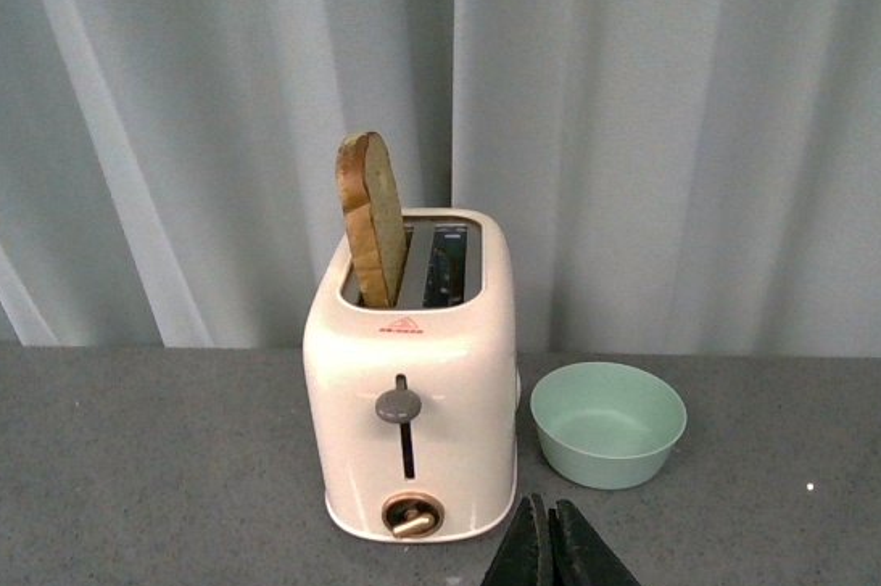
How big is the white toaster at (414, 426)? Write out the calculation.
True size ≈ 17.7 cm
Opposite edges: (404, 269), (423, 541)
Size in pixels = √((423 − 404)² + (541 − 269)²) = 273 px
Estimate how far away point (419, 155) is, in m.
0.539
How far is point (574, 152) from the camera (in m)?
0.539
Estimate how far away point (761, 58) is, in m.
0.493
